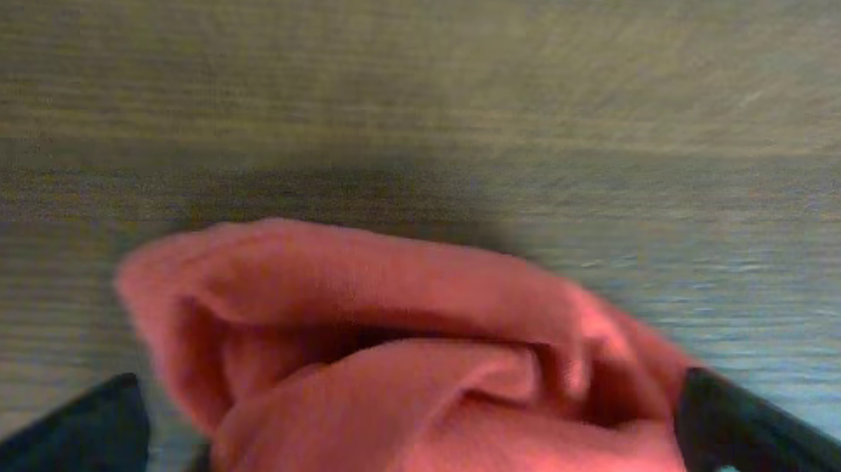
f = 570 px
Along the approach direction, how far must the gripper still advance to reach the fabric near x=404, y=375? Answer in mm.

18

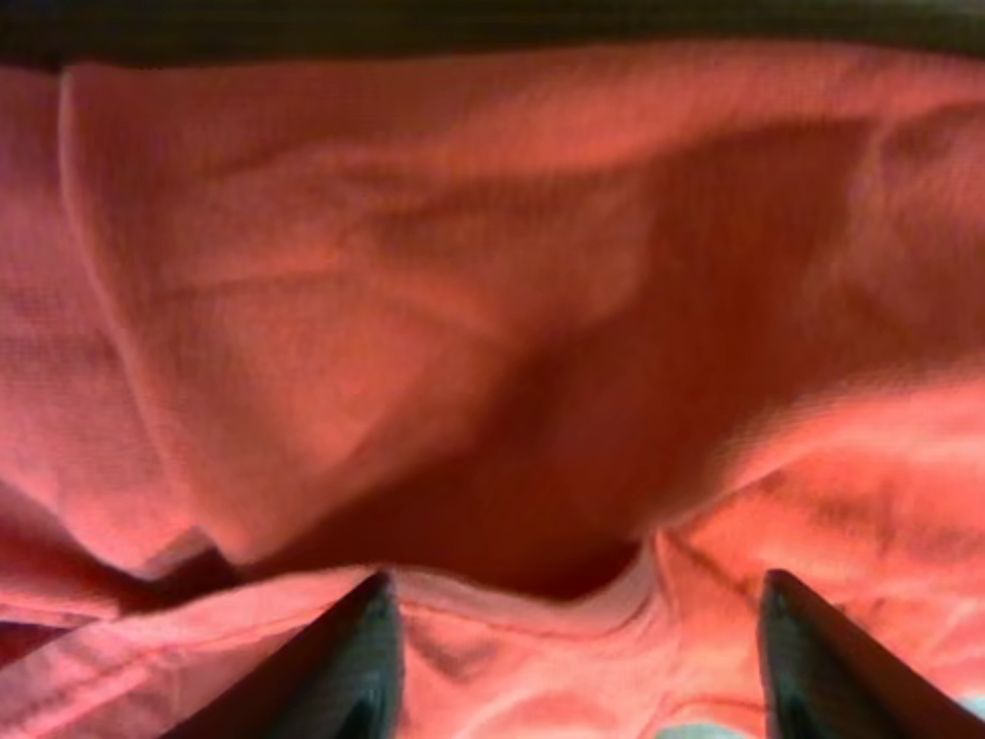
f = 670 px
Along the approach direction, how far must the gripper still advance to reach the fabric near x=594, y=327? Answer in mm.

32

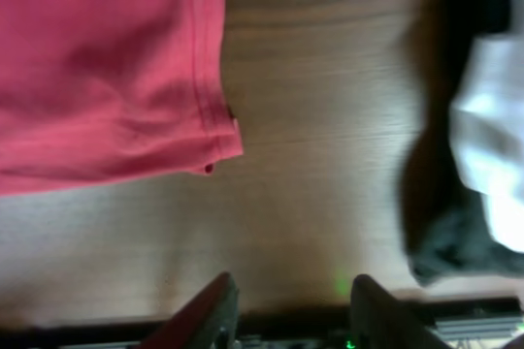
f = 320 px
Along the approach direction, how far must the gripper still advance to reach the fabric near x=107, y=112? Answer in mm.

118

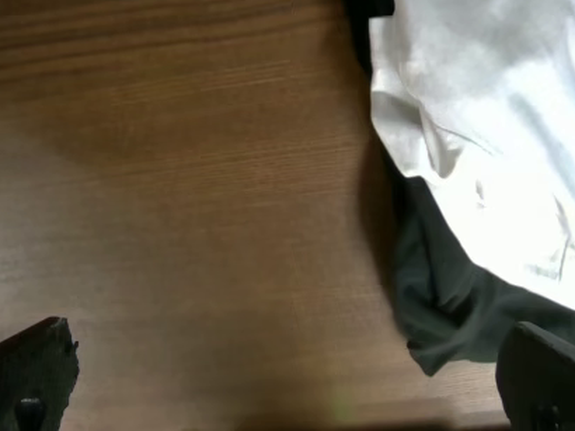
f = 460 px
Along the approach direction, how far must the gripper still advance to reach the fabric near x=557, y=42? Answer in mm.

130

